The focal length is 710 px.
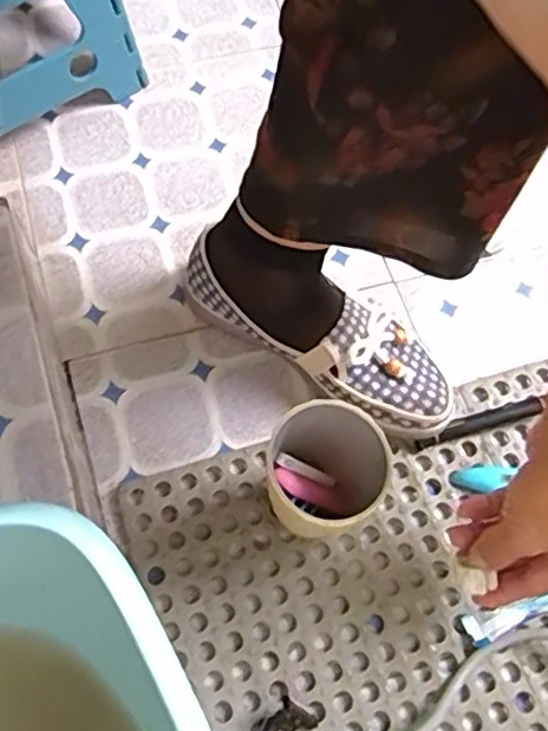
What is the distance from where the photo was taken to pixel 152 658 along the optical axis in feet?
1.004

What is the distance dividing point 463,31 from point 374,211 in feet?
0.504

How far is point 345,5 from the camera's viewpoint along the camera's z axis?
11.99 inches

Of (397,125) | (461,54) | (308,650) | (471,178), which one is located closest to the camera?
(461,54)

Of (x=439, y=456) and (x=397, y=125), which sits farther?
(x=439, y=456)

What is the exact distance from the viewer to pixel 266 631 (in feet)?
1.705

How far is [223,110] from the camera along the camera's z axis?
706 mm

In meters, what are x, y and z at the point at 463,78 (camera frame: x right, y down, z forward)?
(0.086, -0.131, 0.321)

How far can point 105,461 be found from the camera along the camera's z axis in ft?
1.845

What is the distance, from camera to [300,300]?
1.690 ft

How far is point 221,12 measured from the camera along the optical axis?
753mm

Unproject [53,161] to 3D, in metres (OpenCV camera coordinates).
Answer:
(-0.212, -0.197, 0.670)

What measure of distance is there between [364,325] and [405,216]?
0.137 metres

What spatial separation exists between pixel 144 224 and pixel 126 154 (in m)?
0.083

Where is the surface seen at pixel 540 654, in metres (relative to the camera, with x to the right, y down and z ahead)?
(0.192, 0.208, 0.527)

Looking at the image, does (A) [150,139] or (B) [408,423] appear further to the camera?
(A) [150,139]

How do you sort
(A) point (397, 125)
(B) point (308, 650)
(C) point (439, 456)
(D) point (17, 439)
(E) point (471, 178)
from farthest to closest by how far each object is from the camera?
(C) point (439, 456) → (B) point (308, 650) → (D) point (17, 439) → (E) point (471, 178) → (A) point (397, 125)

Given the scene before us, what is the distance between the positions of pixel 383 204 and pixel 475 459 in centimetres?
24.8

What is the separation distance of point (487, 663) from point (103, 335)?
0.390 meters

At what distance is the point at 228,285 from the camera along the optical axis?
0.550 metres

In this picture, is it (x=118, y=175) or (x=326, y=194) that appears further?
(x=118, y=175)

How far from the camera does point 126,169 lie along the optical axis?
2.201 ft

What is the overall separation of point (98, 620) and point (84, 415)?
0.260m
